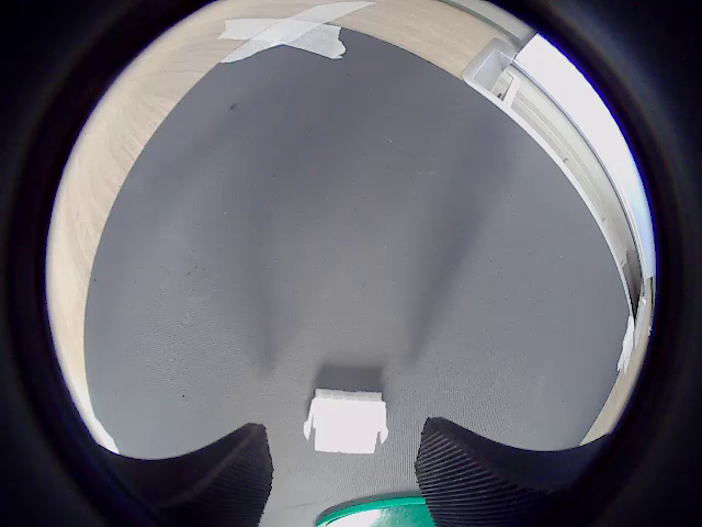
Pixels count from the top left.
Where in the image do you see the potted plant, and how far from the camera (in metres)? Not in this picture
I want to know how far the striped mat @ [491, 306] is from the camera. No striped mat in this image
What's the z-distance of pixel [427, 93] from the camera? ~0.112 m
